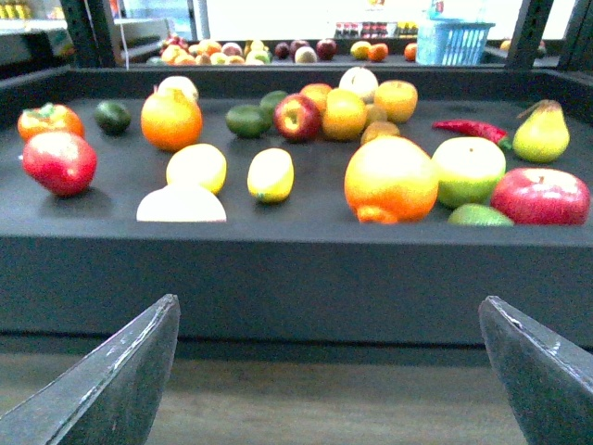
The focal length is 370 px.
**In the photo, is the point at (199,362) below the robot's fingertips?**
Yes.

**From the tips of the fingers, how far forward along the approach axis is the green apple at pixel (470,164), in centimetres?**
About 30 centimetres.

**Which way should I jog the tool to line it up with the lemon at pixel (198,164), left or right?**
Left.

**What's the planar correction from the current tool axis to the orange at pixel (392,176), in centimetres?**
8 centimetres to the right / 6 centimetres down.

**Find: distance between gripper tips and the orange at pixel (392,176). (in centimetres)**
About 26 centimetres.

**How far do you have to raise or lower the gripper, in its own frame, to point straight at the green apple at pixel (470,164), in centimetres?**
7 centimetres down.

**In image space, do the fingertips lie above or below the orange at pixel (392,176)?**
Below.

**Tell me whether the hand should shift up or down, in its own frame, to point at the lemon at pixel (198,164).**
Down.

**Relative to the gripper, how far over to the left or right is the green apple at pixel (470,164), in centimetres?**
18 centimetres to the right.

